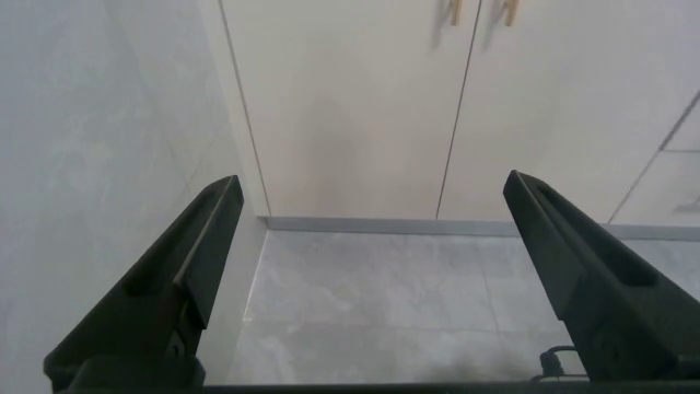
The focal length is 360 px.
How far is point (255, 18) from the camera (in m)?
0.559
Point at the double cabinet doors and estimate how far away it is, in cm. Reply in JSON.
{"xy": [361, 99], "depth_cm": 64.5}
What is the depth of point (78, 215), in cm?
33.5
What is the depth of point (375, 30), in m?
0.562
